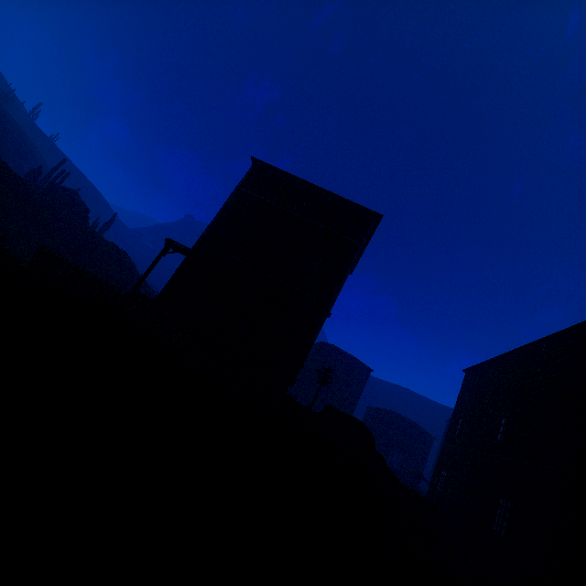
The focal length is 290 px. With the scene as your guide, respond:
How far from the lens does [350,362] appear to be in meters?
41.7

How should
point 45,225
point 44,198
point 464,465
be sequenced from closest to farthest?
point 464,465 → point 45,225 → point 44,198

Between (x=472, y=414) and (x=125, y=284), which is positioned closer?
(x=472, y=414)

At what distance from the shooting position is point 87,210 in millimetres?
35219

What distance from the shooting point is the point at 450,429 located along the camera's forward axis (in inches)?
867

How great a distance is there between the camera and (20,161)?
4634 cm

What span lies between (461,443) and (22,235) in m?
34.4

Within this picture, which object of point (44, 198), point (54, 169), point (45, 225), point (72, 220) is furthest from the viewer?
point (54, 169)

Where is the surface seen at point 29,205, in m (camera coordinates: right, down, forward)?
(-21.48, -7.13, 23.91)

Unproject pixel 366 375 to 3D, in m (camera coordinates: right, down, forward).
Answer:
(10.47, 11.77, 41.62)

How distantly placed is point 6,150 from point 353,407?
209 ft

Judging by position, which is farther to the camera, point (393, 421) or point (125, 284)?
point (393, 421)

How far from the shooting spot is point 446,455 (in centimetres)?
2083

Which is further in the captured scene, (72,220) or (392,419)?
(392,419)

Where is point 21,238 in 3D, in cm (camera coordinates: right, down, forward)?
(-2007, -403, 2166)

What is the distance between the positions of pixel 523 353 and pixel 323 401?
27.4 metres

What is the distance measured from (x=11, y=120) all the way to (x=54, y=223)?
39257 mm

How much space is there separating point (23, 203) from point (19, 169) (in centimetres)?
3313

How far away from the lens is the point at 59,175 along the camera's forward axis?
3547cm

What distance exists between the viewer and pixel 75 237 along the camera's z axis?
27.0 m

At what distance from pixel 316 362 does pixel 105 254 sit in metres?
28.3

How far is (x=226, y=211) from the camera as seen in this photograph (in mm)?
16578

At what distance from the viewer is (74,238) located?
87.8ft
